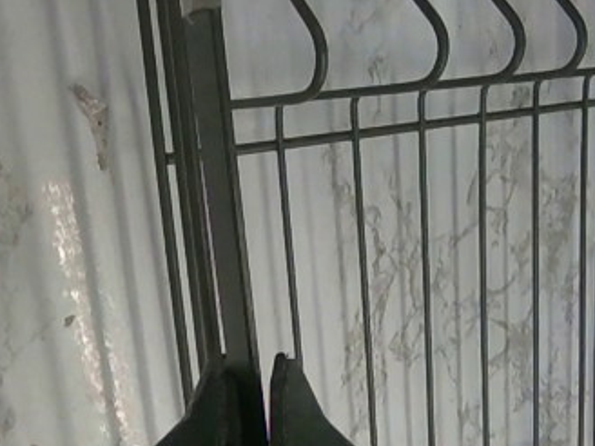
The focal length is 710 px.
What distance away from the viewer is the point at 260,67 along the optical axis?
24.7cm

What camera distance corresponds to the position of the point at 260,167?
251mm

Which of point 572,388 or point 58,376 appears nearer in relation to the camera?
point 58,376

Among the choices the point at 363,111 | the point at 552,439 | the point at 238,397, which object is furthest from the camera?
the point at 552,439

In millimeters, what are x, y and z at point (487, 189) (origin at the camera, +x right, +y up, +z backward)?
(81, 14, -313)

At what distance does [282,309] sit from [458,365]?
0.10 meters

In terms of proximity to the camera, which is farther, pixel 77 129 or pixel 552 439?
pixel 552 439

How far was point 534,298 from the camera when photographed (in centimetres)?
33.6

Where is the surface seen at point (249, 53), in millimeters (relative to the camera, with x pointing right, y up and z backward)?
(-16, 56, -244)

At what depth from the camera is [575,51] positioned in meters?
0.33

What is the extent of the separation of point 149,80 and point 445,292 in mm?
155

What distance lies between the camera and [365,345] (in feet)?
0.94

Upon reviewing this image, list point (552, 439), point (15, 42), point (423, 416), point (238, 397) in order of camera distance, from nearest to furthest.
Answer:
point (238, 397), point (15, 42), point (423, 416), point (552, 439)

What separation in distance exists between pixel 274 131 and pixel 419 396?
13.3 centimetres

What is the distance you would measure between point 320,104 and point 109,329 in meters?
0.11

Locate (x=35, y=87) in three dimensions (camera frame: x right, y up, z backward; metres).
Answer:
(-0.076, 0.039, -0.208)

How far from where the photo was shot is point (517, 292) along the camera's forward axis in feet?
1.09

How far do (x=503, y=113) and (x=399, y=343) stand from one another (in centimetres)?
10.8

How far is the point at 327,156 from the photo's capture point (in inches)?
10.48

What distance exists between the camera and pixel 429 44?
286 millimetres

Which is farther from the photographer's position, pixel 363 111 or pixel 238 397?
pixel 363 111

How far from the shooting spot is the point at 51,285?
8.47 inches

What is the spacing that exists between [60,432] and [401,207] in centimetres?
15.4
